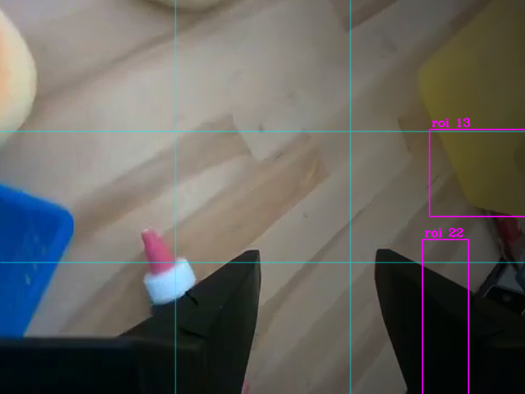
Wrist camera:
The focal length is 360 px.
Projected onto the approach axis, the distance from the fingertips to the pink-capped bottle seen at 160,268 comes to 3.1 inches.
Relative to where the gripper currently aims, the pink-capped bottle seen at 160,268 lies 3.3 inches to the left and 2.0 inches down.
